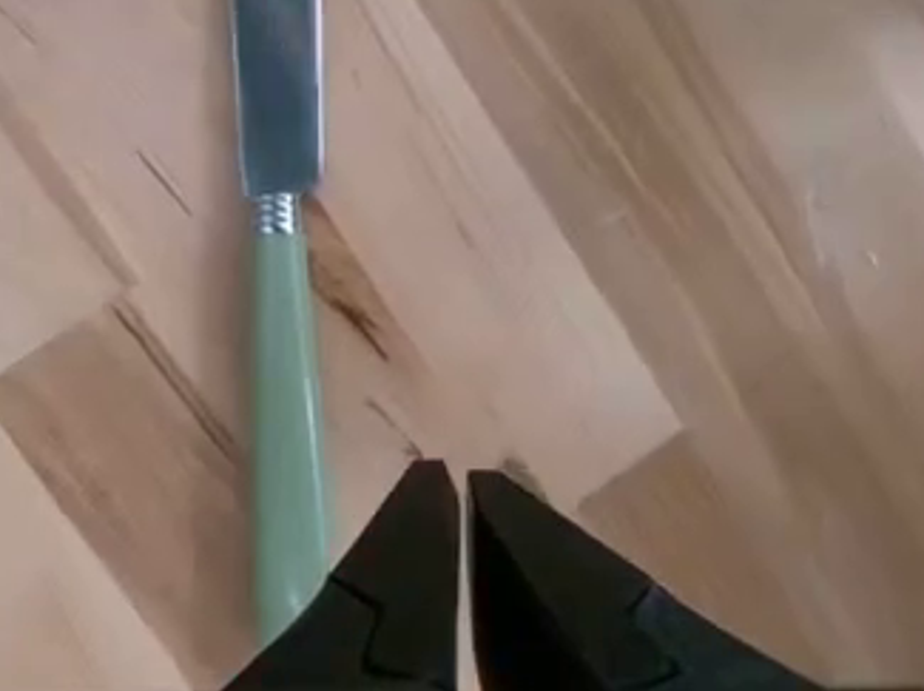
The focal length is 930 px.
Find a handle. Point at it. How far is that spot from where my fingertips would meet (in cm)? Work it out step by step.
Where the fingertips would meet: at (483, 500), depth: about 10.9 cm
Handle: at (291, 484), depth: about 21.3 cm
Ahead = object depth - fingertip depth = 21.3 - 10.9 = 10.4 cm
Right of the fingertips: about -3.4 cm
Down from the fingertips: about 1.4 cm
Total distance = sqrt(ahead^2 + right^2 + down^2) = sqrt(10.4^2 + (-3.4)^2 + 1.4^2) = 11.0 cm
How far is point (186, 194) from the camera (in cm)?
20.9
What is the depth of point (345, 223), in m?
0.213
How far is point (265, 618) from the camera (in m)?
0.214
